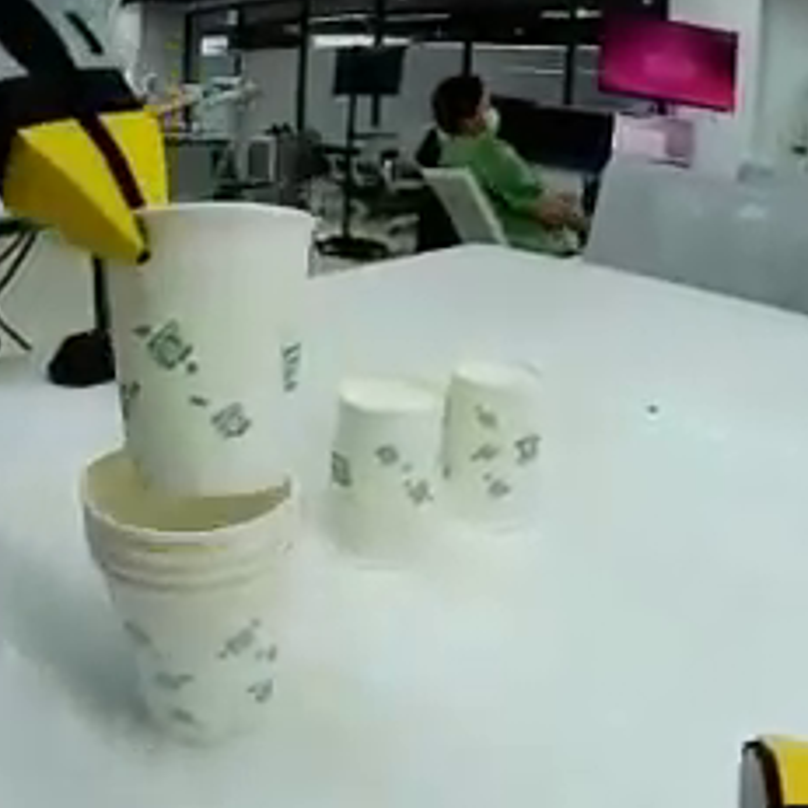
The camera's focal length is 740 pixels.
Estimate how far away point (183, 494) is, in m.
0.221
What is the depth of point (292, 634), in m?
0.326
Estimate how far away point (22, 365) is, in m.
0.649
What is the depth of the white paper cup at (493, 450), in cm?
42.4
